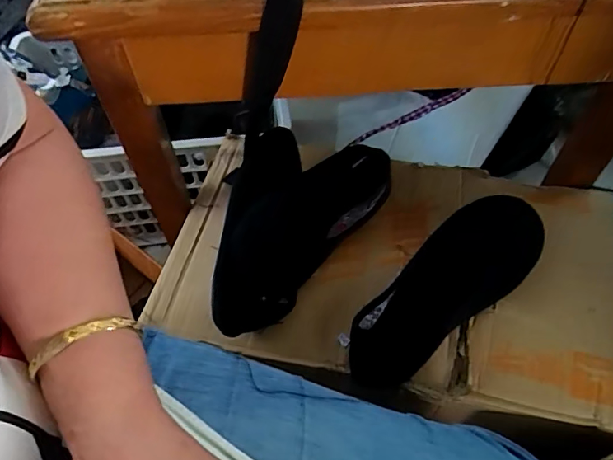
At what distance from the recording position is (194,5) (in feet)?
1.258

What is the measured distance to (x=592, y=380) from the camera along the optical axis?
48.1 centimetres

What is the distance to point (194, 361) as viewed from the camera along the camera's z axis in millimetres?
373

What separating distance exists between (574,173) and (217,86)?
46.1 cm

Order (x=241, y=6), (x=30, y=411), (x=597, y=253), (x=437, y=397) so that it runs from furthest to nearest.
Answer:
(x=597, y=253) > (x=437, y=397) > (x=241, y=6) > (x=30, y=411)

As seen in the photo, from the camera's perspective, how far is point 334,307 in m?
0.530

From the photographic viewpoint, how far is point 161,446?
22.8 cm

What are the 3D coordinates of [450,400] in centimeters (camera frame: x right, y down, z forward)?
(15.3, 18.1, 49.7)

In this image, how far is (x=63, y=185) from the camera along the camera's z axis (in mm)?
280

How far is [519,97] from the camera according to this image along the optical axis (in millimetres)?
888

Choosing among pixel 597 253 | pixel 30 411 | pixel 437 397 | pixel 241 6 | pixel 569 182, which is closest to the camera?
pixel 30 411

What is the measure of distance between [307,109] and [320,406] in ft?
2.621

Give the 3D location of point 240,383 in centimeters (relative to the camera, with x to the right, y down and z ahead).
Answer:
(-5.0, 11.6, 35.2)

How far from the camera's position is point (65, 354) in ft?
0.787

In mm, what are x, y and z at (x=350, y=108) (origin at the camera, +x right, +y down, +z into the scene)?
(98, -269, 1037)

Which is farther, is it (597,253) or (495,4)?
(597,253)

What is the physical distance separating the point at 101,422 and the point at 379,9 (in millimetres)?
358

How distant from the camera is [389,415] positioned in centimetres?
34.5

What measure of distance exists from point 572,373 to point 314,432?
319mm

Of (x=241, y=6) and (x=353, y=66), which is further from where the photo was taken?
(x=353, y=66)

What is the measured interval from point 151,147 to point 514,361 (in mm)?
463

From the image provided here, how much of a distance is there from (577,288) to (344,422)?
1.157ft

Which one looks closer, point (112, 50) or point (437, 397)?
point (112, 50)
